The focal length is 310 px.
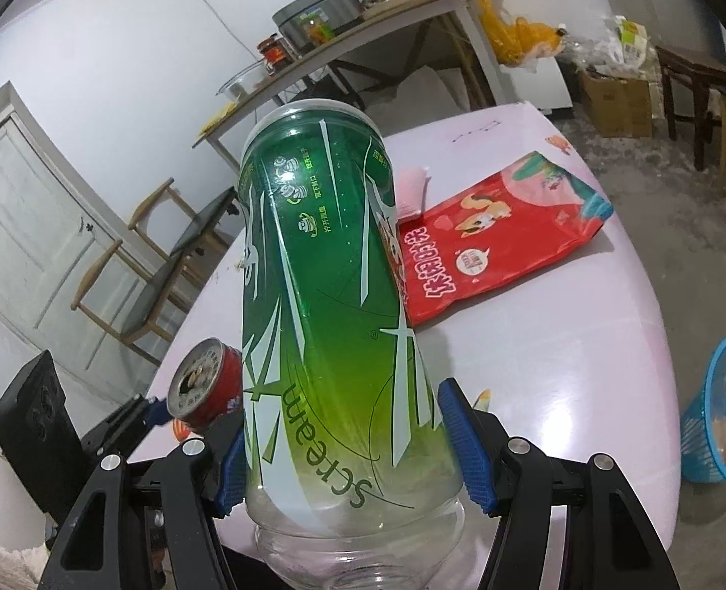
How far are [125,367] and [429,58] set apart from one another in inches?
98.43

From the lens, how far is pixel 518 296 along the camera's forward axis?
0.562 feet

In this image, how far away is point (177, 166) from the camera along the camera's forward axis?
4.917 ft

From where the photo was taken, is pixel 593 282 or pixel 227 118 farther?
pixel 227 118

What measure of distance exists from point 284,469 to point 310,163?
100 millimetres

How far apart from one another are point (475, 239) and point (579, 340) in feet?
0.35

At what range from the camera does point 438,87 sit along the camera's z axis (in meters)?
1.14

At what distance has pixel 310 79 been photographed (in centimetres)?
151.7

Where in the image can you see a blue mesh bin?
(723, 411)

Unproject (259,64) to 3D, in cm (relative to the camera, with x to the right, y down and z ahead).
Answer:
(-44.6, -101.6, 102.7)

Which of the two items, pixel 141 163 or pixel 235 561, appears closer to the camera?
pixel 235 561

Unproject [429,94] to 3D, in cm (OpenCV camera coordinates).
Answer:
(30.0, -91.0, 117.1)

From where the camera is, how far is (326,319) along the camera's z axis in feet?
0.28

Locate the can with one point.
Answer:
(206, 386)

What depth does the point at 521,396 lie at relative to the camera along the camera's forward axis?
0.13 meters

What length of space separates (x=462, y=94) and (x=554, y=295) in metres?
1.35

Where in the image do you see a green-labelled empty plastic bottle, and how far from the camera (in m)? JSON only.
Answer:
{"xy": [326, 301], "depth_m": 0.086}

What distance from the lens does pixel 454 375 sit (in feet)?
0.53

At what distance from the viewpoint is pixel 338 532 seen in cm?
6.1

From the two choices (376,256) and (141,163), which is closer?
(376,256)
